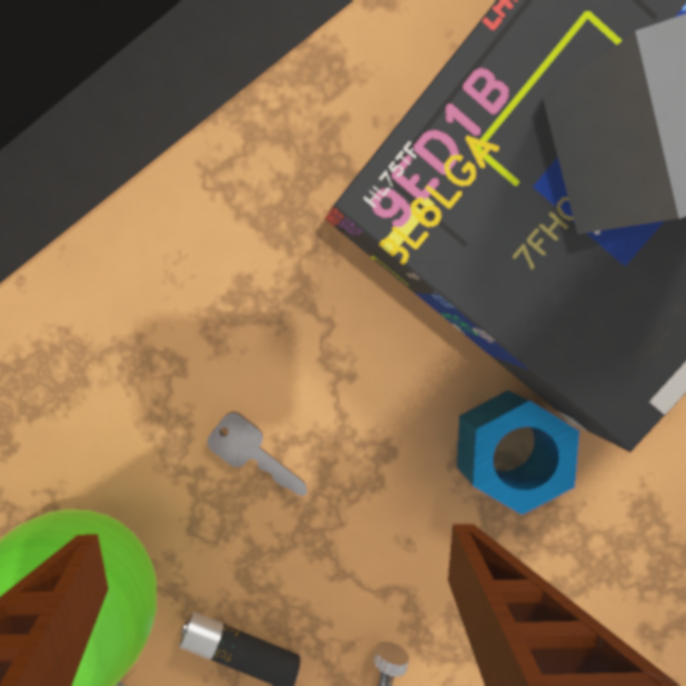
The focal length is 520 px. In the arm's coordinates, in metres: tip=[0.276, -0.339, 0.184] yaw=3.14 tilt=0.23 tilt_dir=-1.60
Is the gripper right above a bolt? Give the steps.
Bolt: at (390, 662)
Going straight down, the gripper lands at: (282, 400)
Error right in the image ≈ 0.041 m
Error up in the image ≈ -0.109 m
Image right, in the arm's axes = (cos(yaw), sin(yaw)) = (cos(3.14), sin(3.14)) = (-1.000, 0.002)
Image up, in the arm's axes = (-sin(yaw), cos(yaw)) = (-0.002, -1.000)
Move = error right × image right + error up × image up = 0.041 × (-1.000, 0.002) + (-0.109) × (-0.002, -1.000) = (-0.041, 0.109) m
New position = tip + move = (0.276, -0.339) + (-0.041, 0.109) = (0.235, -0.230) m
Distance to move = √((-0.041)² + 0.109²) = 0.116 m
Lined up (within 0.02 m)? 0.116 ≥ 0.02, so no
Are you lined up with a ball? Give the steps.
Ball: at (120, 605)
Going straight down, the gripper lands at: (282, 400)
Error right in the image ≈ -0.055 m
Error up in the image ≈ -0.056 m
Image right, in the arm's axes = (cos(yaw), sin(yaw)) = (cos(3.14), sin(3.14)) = (-1.000, 0.002)
Image up, in the arm's axes = (-sin(yaw), cos(yaw)) = (-0.002, -1.000)
Move = error right × image right + error up × image up = -0.055 × (-1.000, 0.002) + (-0.056) × (-0.002, -1.000) = (0.055, 0.056) m
New position = tip + move = (0.276, -0.339) + (0.055, 0.056) = (0.331, -0.283) m
Distance to move = √(0.055² + 0.056²) = 0.078 m
Lined up (within 0.02 m)? 0.078 ≥ 0.02, so no
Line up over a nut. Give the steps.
Nut: at (539, 466)
Going straight down, the gripper lands at: (282, 400)
Error right in the image ≈ 0.101 m
Error up in the image ≈ -0.029 m
Image right, in the arm's axes = (cos(yaw), sin(yaw)) = (cos(3.14), sin(3.14)) = (-1.000, 0.002)
Image up, in the arm's axes = (-sin(yaw), cos(yaw)) = (-0.002, -1.000)
Move = error right × image right + error up × image up = 0.101 × (-1.000, 0.002) + (-0.029) × (-0.002, -1.000) = (-0.101, 0.029) m
New position = tip + move = (0.276, -0.339) + (-0.101, 0.029) = (0.175, -0.310) m
Distance to move = √((-0.101)² + 0.029²) = 0.105 m
Lined up before moving (within 0.02 m)? 0.105 ≥ 0.02, so no
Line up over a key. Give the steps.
Key: at (249, 448)
Going straight down, the gripper lands at: (282, 400)
Error right in the image ≈ -0.014 m
Error up in the image ≈ -0.019 m
Image right, in the arm's axes = (cos(yaw), sin(yaw)) = (cos(3.14), sin(3.14)) = (-1.000, 0.002)
Image up, in the arm's axes = (-sin(yaw), cos(yaw)) = (-0.002, -1.000)
Move = error right × image right + error up × image up = -0.014 × (-1.000, 0.002) + (-0.019) × (-0.002, -1.000) = (0.014, 0.019) m
New position = tip + move = (0.276, -0.339) + (0.014, 0.019) = (0.290, -0.320) m
Distance to move = √(0.014² + 0.019²) = 0.024 m
Lined up before moving (within 0.02 m)? 0.024 ≥ 0.02, so no
